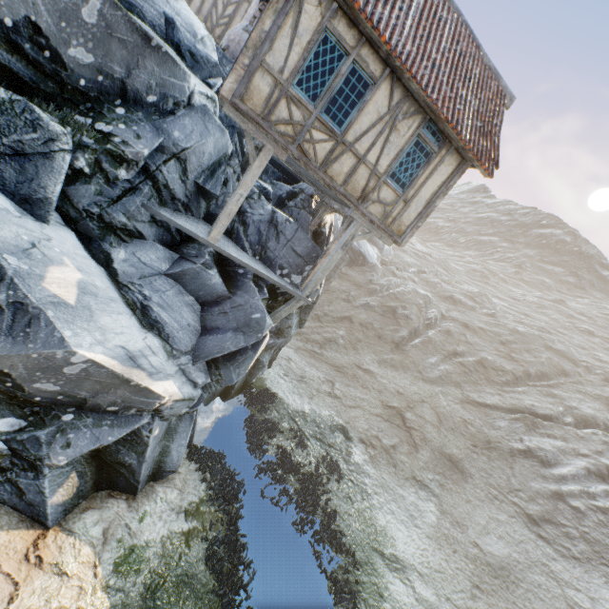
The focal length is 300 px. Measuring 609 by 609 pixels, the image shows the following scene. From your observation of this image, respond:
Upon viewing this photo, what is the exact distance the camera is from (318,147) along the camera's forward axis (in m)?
7.66

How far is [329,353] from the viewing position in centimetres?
2392

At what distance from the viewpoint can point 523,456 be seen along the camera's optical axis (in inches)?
781

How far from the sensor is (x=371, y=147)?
792 centimetres

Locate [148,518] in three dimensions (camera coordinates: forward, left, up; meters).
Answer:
(7.54, 3.85, -5.29)

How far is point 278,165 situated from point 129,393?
37.2 feet

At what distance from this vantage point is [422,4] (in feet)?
25.7

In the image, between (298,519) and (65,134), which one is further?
(298,519)

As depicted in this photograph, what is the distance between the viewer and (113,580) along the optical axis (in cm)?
612

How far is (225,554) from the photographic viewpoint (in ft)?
27.1

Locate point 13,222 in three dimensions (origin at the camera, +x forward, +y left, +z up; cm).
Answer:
(481, 459, 130)

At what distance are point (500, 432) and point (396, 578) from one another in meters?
14.8

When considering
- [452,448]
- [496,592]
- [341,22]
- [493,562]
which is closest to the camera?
[341,22]

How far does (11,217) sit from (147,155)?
121 inches

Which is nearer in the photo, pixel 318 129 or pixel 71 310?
pixel 71 310

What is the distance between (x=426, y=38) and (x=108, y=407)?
11.7 metres

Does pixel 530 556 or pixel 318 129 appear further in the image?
pixel 530 556

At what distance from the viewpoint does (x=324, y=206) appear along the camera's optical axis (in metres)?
11.8

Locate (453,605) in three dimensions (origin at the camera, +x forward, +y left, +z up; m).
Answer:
(11.18, -5.47, -11.06)

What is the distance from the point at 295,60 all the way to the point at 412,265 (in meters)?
43.5

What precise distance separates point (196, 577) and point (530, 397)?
29011mm

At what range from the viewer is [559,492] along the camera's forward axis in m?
17.9

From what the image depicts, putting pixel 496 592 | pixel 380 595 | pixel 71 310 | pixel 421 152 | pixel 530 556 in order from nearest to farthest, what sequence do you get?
pixel 71 310
pixel 421 152
pixel 380 595
pixel 496 592
pixel 530 556
